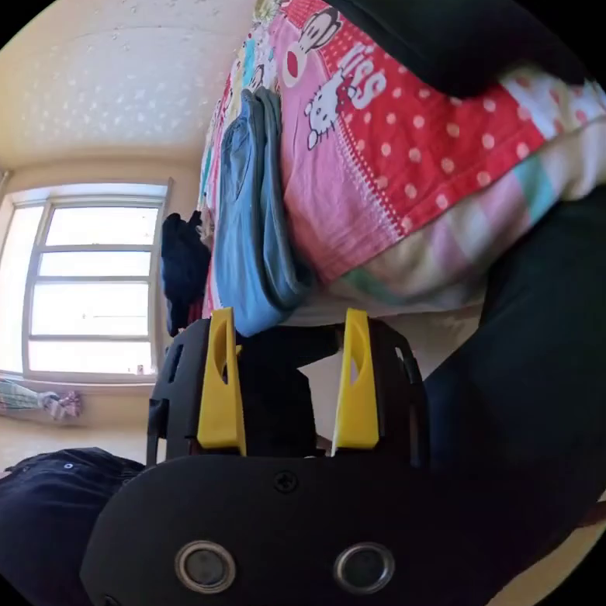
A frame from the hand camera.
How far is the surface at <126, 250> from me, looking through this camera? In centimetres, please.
128.9 centimetres.
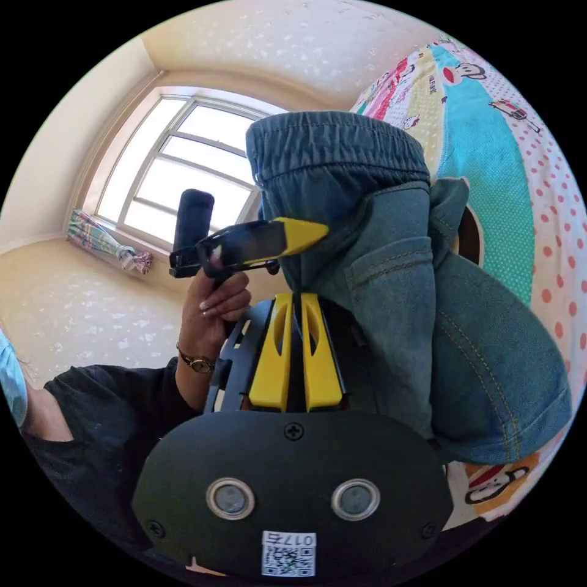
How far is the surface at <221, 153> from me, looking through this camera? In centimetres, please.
105.0 centimetres.
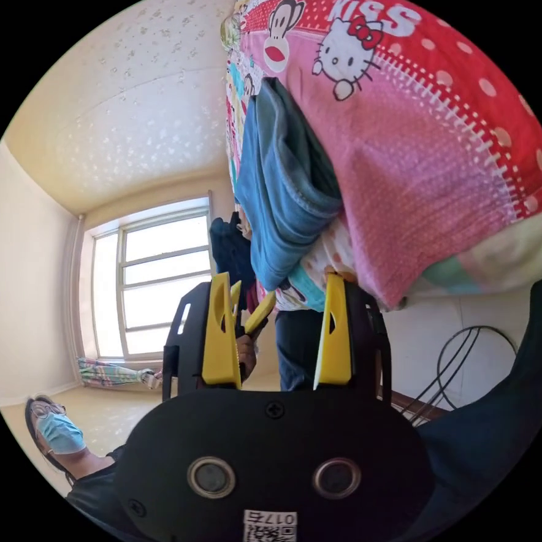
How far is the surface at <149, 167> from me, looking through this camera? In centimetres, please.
120.8 centimetres.
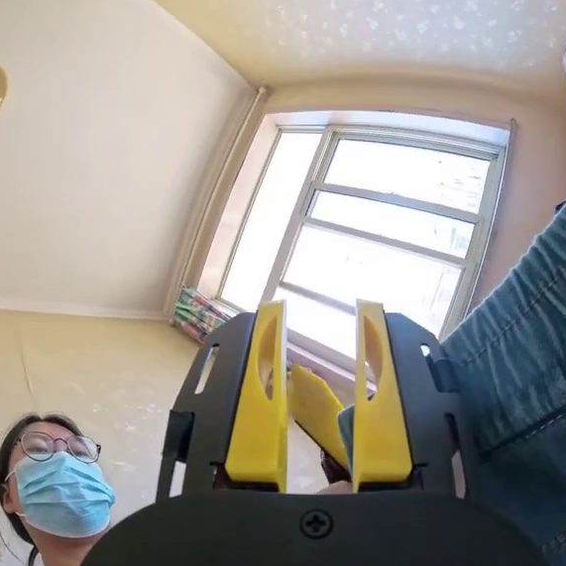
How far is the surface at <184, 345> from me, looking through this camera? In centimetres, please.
170.9 centimetres.
